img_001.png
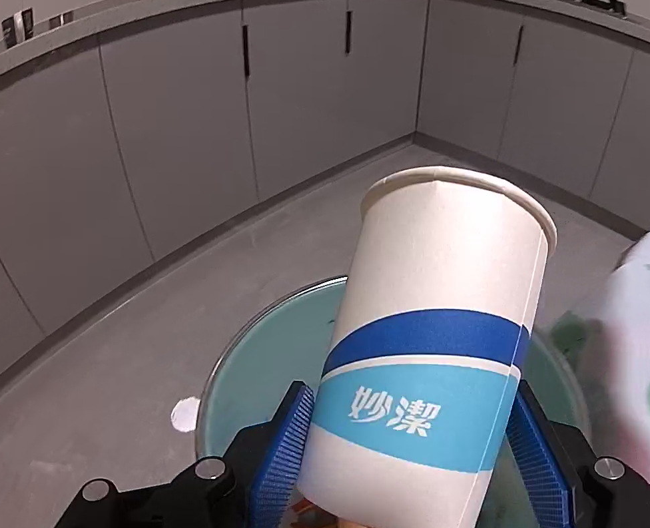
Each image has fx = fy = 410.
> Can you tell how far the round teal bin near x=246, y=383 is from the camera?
I'd estimate 0.26 m.
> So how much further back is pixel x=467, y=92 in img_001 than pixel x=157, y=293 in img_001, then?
0.31 m, approximately.
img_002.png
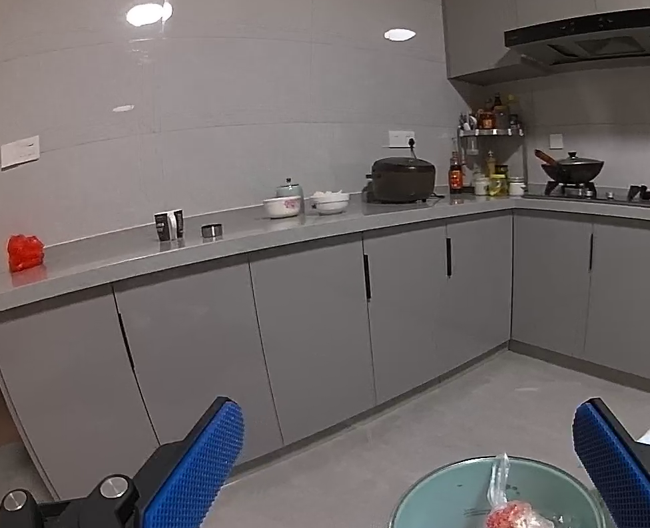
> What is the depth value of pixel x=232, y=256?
Roughly 1.12 m from the viewpoint.
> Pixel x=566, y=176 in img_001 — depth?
The depth is 1.32 m.
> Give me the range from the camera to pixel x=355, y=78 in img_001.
Estimated at 1.34 m.
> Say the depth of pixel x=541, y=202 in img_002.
Somewhere near 1.58 m.
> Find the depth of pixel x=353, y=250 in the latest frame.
Around 1.32 m.
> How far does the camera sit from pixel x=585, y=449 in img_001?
It's 0.07 m away.
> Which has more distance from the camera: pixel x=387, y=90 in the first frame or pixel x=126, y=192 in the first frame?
The farther one is pixel x=387, y=90 in the first frame.
